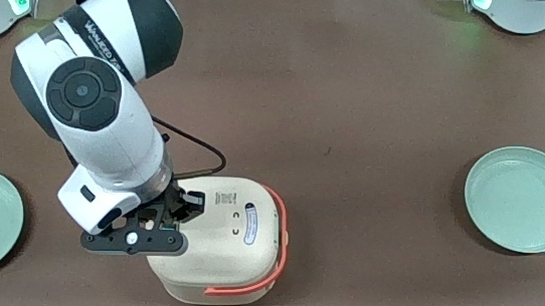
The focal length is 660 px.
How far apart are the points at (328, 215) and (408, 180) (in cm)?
16.0
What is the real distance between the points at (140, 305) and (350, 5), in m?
0.714
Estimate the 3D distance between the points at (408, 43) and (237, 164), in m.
0.415
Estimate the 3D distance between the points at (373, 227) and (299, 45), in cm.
39.3
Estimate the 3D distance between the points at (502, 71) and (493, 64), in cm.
2.2
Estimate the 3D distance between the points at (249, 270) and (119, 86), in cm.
40.2
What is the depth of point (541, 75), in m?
1.240
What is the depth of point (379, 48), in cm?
127.6
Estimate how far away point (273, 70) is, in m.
1.245
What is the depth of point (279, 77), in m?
1.244
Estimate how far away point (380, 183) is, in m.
1.168
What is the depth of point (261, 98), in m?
1.232
